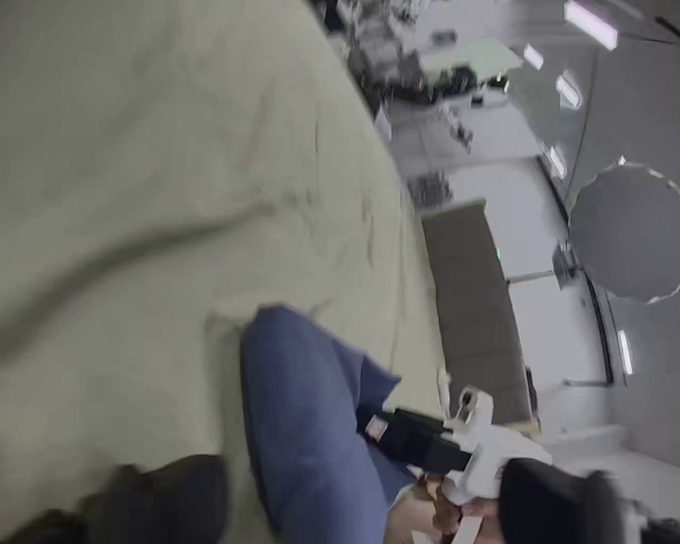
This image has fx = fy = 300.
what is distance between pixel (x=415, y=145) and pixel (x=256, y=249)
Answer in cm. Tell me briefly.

The direct distance between pixel (x=415, y=145) and pixel (x=256, y=249) works out to 348 cm.

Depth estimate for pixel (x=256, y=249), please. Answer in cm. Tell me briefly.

The distance from the camera to pixel (x=256, y=249) is 22 cm.

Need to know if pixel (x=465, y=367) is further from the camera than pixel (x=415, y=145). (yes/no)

no

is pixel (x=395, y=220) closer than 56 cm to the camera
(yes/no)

no

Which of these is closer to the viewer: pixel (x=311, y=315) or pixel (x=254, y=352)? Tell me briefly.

Weighing pixel (x=311, y=315) against pixel (x=254, y=352) for camera distance, the nearer is pixel (x=254, y=352).

